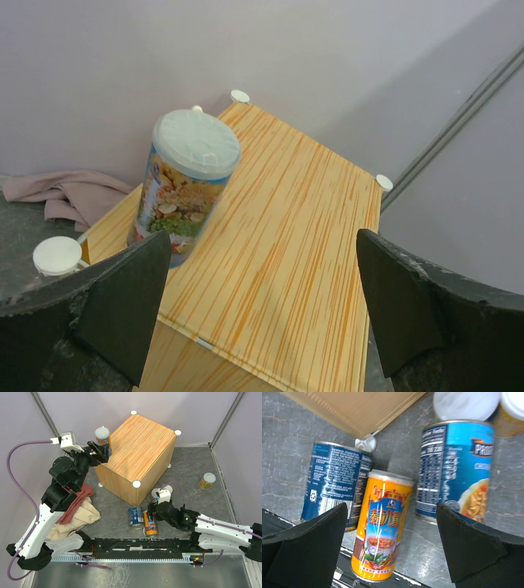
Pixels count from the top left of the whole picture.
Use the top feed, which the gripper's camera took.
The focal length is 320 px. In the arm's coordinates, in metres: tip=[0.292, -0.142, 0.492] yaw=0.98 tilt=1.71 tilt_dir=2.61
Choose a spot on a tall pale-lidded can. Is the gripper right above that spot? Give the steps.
Tall pale-lidded can: pixel (190, 184)
Spot straight below the gripper: (178, 368)
Gap right in the image ≈ -0.035 m, after correcting for the viewing angle (in raw pixels, the point is right of the landing spot)
Gap up in the image ≈ 0.078 m
Image right, in the arm's axes = (cos(yaw), sin(yaw)) = (cos(0.98), sin(0.98)) = (0.557, 0.830)
Image up, in the arm's axes = (-sin(yaw), cos(yaw)) = (-0.830, 0.557)
Move = gap right × image right + gap up × image up = -0.035 × (0.557, 0.830) + 0.078 × (-0.830, 0.557) = (-0.084, 0.014) m
Target = tip + move = (0.292, -0.142) + (-0.084, 0.014) = (0.208, -0.128) m
Length of the move = √((-0.084)² + 0.014²) = 0.085 m
Lined up (within 0.02 m)? 0.085 ≥ 0.02, so no
